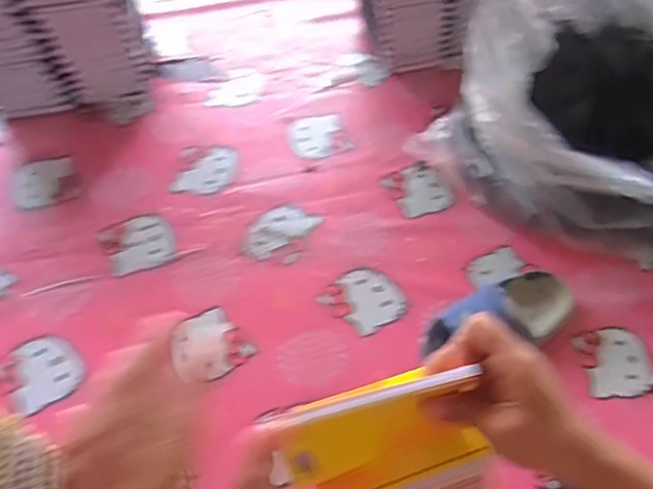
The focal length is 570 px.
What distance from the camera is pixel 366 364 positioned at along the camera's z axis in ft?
1.787

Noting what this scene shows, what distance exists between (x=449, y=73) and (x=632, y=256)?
0.369m

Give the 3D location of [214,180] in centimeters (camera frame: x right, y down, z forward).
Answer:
(-12.7, -7.1, 73.3)

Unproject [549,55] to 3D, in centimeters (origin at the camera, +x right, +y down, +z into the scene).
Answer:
(25.6, -21.2, 64.3)

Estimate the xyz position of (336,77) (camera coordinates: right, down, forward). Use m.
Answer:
(0.023, -0.224, 0.831)

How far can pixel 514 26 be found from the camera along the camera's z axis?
1.995 ft

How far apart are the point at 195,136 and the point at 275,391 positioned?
0.378 meters

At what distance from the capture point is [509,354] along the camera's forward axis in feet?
1.076

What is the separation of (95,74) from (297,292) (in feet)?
1.279

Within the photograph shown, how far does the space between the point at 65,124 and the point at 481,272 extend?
0.547 meters

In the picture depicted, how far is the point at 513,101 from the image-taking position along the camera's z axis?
1.961ft

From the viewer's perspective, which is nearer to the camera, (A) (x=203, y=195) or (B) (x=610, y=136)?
(B) (x=610, y=136)

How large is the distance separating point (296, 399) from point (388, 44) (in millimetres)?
498

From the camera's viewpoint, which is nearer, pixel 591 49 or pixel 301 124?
pixel 591 49

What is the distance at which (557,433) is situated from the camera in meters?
0.316

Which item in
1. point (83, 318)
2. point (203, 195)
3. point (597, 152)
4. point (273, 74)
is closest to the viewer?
point (597, 152)

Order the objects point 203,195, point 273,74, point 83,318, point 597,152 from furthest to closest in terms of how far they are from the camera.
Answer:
point 273,74 > point 203,195 > point 83,318 > point 597,152

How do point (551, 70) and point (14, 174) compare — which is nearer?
point (551, 70)

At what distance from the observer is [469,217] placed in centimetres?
65.5

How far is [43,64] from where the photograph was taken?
775 mm

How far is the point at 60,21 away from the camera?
0.750 metres

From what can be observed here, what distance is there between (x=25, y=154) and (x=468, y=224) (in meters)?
0.531

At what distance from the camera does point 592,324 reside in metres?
0.553
